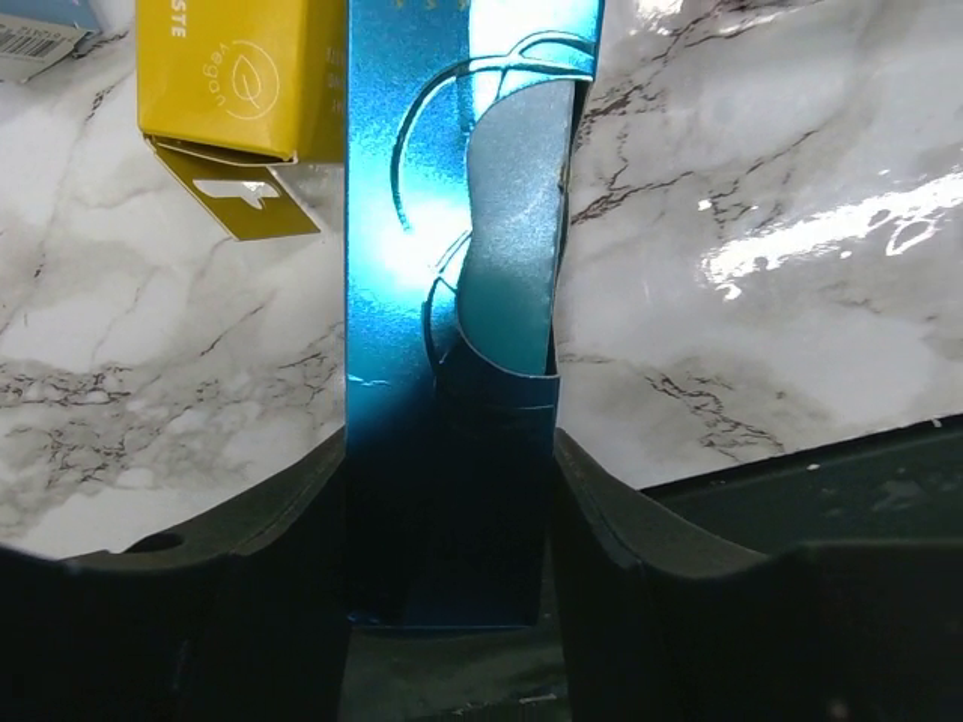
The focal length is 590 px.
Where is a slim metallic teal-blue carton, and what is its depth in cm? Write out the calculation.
Pixel: (449, 421)
Edges: (346, 312), (549, 314)
Size in the image = sqrt((549 - 346)^2 + (314 - 312)^2) = 203 px
Actual size: about 4.0 cm
Distance = focal length * actual size / size in the image = 590 * 4.0 / 203 = 11.6 cm
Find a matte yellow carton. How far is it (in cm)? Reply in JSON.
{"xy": [238, 78], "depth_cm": 10.8}
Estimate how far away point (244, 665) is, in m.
0.074
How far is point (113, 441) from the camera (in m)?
0.184
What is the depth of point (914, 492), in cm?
15.9
